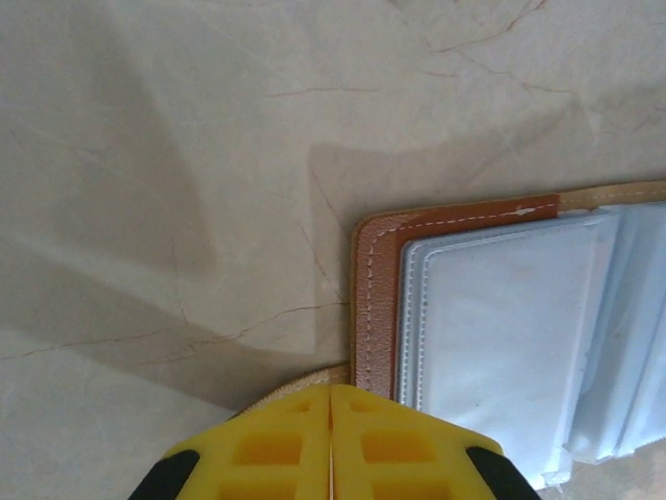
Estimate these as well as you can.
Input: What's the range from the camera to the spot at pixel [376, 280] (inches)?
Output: 3.8 in
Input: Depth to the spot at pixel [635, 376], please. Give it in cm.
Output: 13.2 cm
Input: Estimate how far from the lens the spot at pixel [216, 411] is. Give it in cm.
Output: 10.3 cm
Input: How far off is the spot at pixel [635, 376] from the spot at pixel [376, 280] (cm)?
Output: 10.1 cm
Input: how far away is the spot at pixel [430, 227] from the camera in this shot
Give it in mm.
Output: 97 mm
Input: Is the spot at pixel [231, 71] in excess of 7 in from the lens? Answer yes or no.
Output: No
